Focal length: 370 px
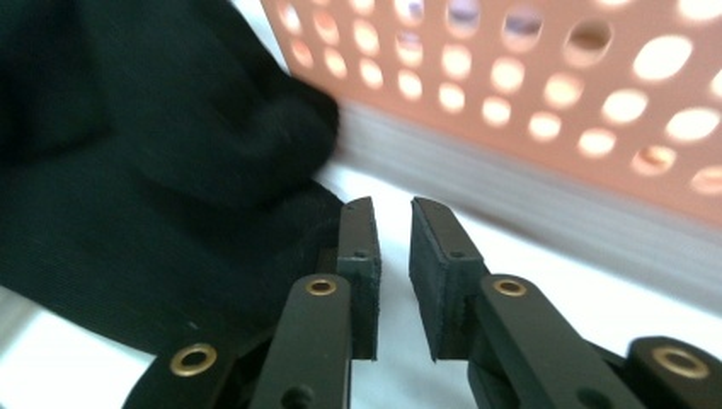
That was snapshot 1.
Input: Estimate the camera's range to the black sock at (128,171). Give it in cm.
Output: Approximately 12.6 cm
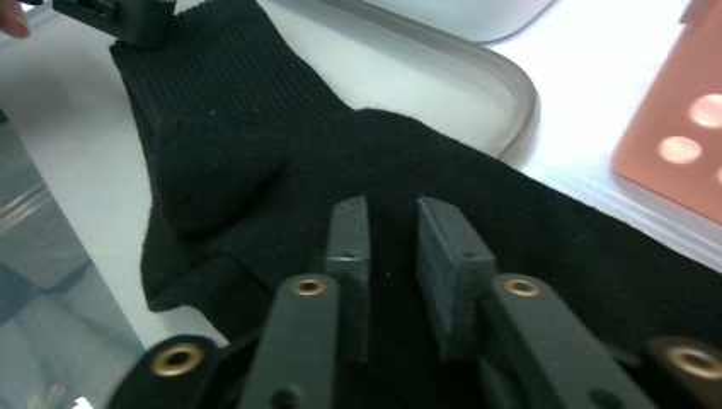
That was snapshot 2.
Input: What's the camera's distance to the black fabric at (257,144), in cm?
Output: Approximately 12.8 cm
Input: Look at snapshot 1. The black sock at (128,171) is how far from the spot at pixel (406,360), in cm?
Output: Approximately 11.0 cm
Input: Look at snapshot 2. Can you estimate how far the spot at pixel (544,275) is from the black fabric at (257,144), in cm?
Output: Approximately 9.7 cm
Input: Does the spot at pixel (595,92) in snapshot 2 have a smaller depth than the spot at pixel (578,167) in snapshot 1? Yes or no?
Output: No
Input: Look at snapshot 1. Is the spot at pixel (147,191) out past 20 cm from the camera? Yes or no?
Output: No
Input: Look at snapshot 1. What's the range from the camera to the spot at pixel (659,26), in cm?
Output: Approximately 7.4 cm
